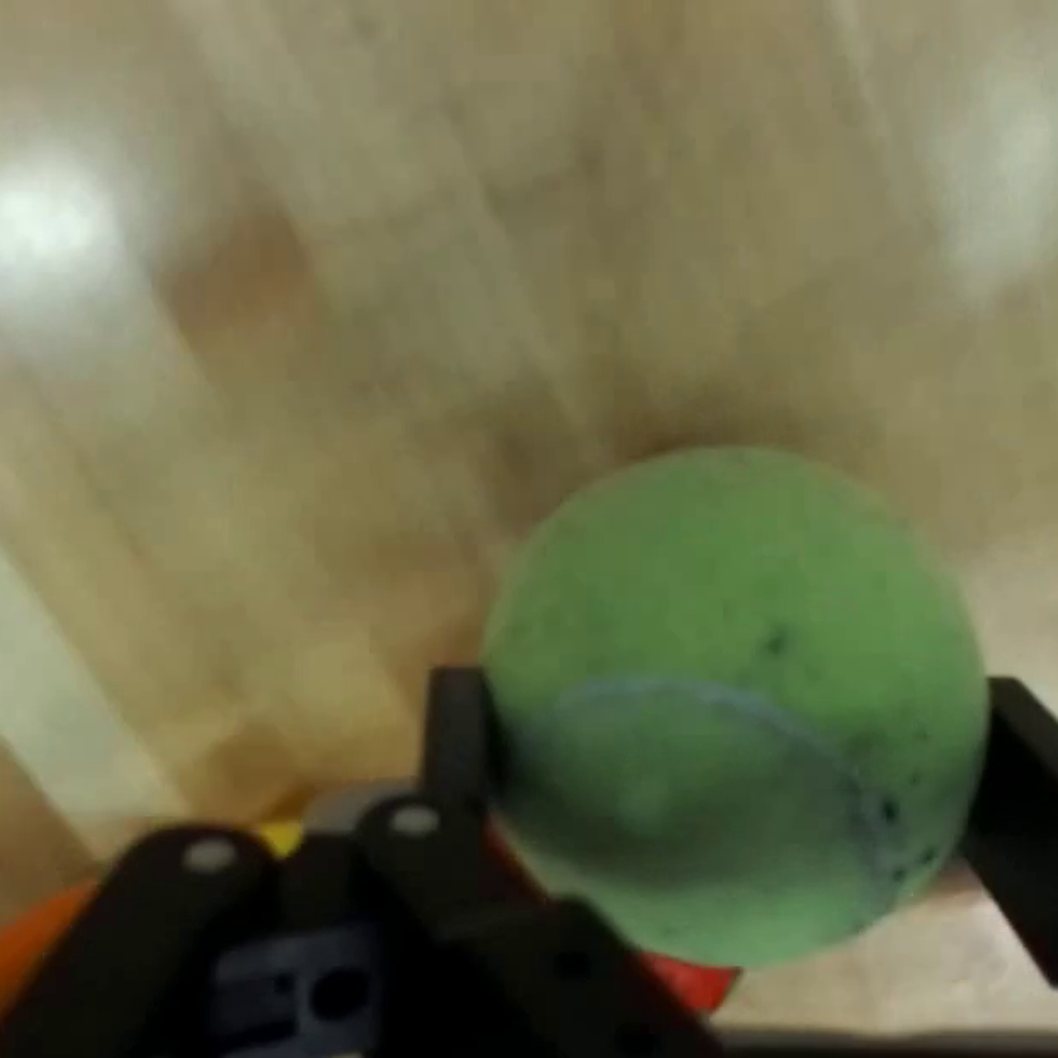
Edge to edge, how wide is the round green tennis ball, in centimeters? Reply in plain English. Answer: Best guess: 5.4 centimeters.
If I'm looking through this camera, how far away is the round green tennis ball, in centimeters? Reply in plain English. Answer: Maybe 13.0 centimeters.
